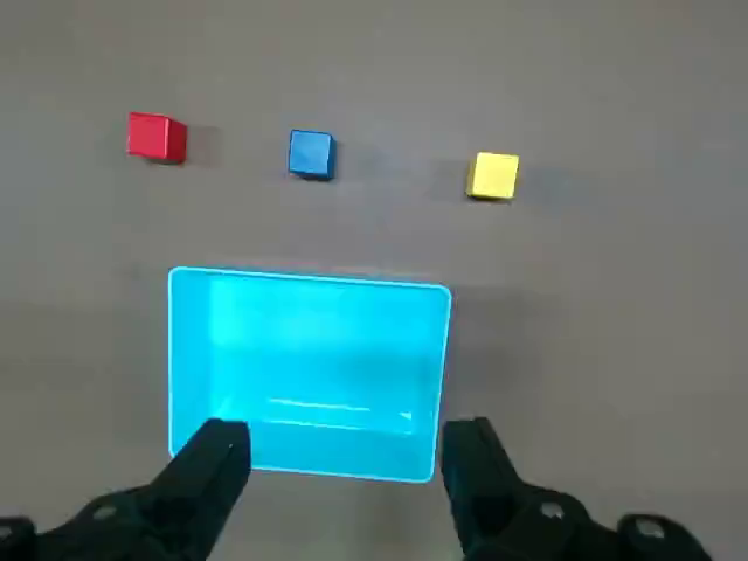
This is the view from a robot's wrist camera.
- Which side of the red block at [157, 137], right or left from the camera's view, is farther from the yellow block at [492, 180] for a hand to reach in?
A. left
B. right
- A. left
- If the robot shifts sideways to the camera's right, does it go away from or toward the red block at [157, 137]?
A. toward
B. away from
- B. away from
